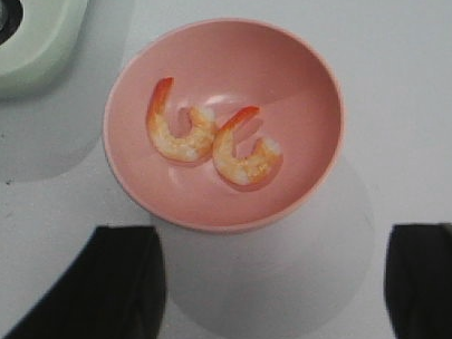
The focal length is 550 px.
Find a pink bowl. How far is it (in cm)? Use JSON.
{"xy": [227, 64], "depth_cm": 35.2}
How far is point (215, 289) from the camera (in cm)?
32.0
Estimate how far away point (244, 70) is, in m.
0.354
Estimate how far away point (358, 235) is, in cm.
33.3
